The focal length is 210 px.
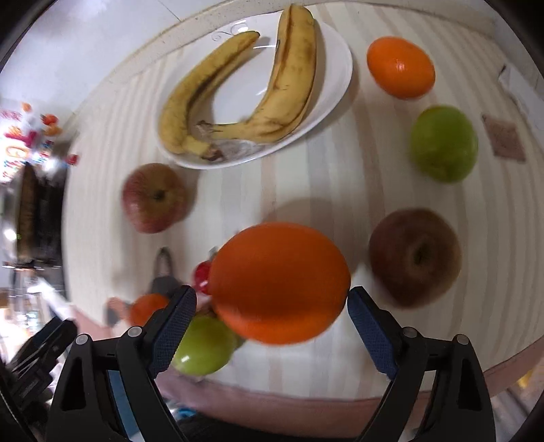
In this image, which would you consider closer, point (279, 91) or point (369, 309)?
point (369, 309)

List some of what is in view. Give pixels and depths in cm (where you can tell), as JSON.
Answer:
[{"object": "striped worktop", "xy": [327, 170], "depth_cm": 15.2}, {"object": "green fruit", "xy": [203, 342], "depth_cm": 13.8}, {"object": "red apple", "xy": [154, 197], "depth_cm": 15.9}, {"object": "white plate", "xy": [336, 58], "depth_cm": 13.0}, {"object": "dark apple", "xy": [414, 256]}]

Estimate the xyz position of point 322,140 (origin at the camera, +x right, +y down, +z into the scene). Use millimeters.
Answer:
(43, -72, 155)

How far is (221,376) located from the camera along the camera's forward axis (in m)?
0.173

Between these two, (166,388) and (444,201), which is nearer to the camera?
(444,201)

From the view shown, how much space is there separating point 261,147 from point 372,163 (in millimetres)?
85

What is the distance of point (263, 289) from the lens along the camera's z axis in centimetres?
9.7

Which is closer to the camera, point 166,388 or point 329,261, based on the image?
point 329,261

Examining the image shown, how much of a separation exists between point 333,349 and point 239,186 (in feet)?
0.500

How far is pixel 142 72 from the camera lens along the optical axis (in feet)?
0.766

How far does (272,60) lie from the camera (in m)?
0.155

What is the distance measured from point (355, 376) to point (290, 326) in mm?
102

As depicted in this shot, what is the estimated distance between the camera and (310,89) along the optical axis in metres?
0.133

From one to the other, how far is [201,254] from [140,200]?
0.070m

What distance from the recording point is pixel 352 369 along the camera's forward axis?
136mm

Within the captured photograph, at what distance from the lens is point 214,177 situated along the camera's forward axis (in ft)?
0.576

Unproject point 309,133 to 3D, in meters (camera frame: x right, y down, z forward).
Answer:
(0.034, -0.080, 0.158)

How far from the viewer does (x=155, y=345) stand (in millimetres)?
61
